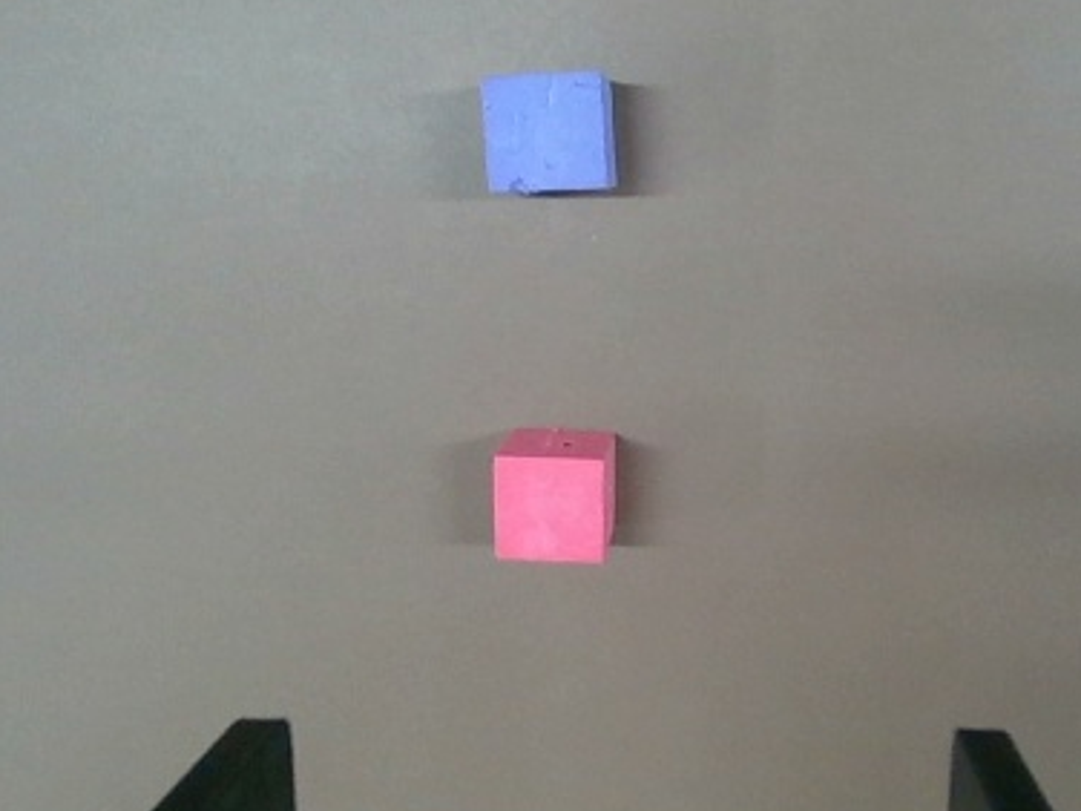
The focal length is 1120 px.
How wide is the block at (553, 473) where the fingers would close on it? 6.4 cm
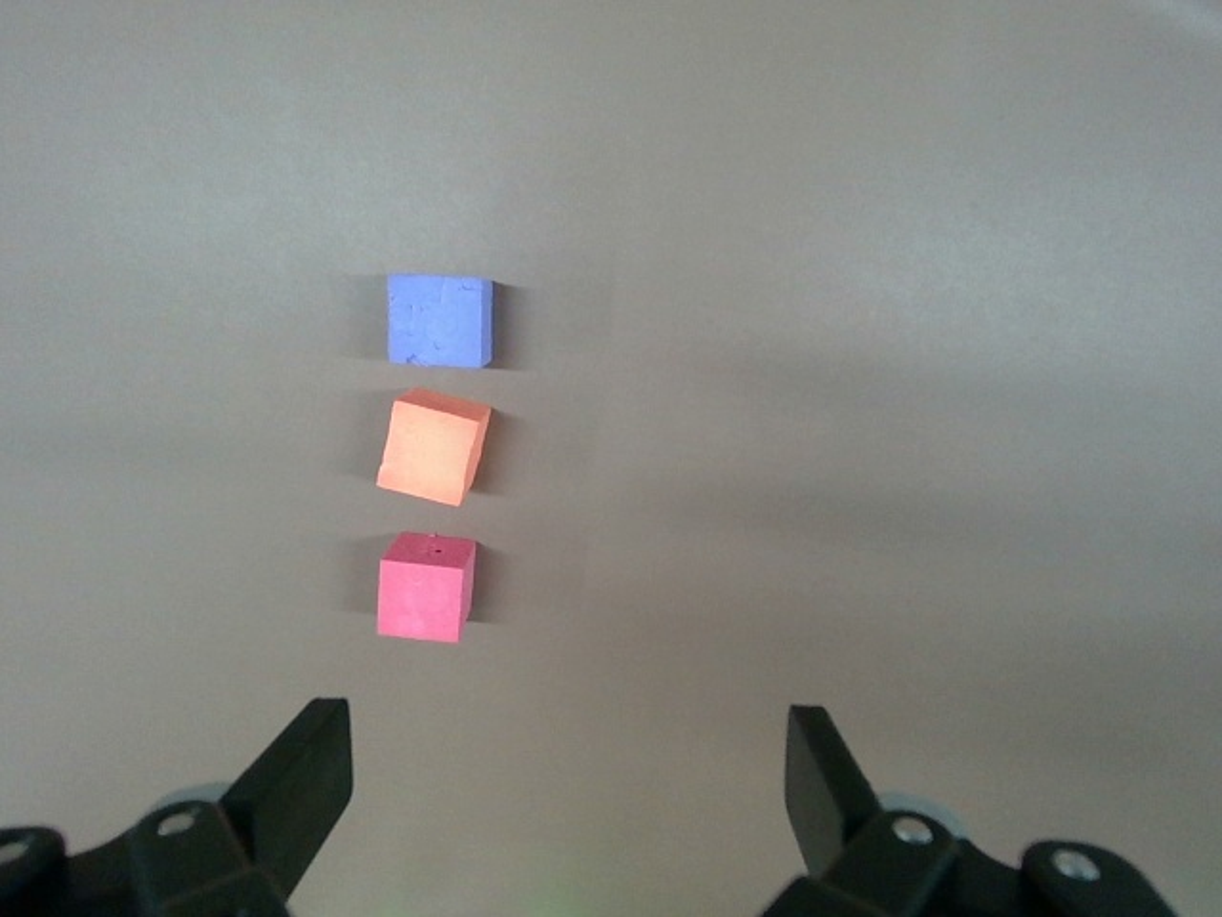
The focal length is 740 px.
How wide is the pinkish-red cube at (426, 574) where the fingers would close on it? 6.4 cm
